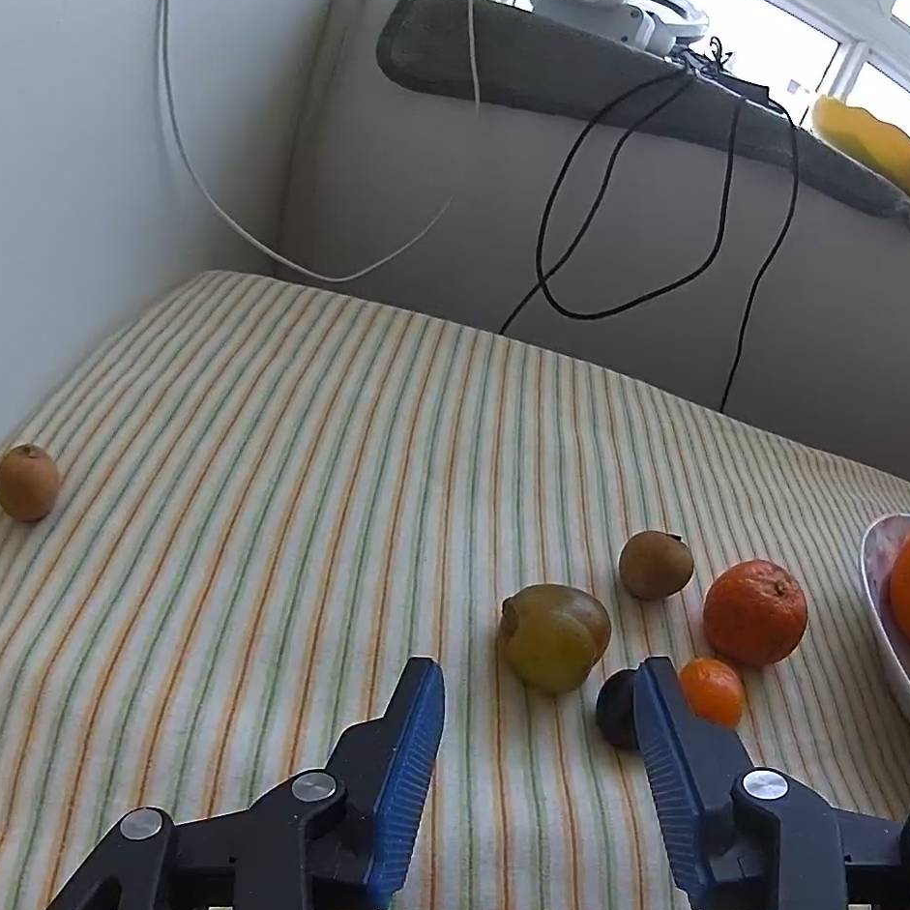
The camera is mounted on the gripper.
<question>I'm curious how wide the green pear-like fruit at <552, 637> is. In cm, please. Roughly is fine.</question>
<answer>3</answer>
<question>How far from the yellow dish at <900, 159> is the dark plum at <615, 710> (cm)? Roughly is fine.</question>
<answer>51</answer>
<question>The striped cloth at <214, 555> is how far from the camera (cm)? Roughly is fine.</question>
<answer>17</answer>
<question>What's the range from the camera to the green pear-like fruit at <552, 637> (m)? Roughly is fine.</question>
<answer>0.17</answer>
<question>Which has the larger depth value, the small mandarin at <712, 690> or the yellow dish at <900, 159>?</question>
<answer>yellow dish</answer>
